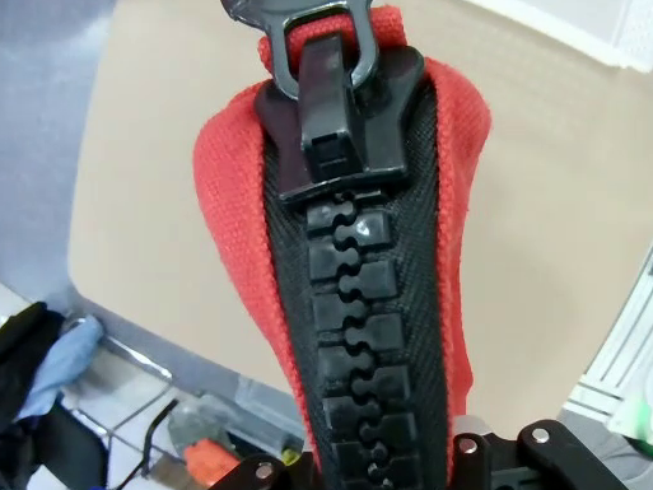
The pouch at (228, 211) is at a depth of 85 mm.
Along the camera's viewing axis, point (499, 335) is 423 mm out.
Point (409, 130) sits 79 mm from the camera.
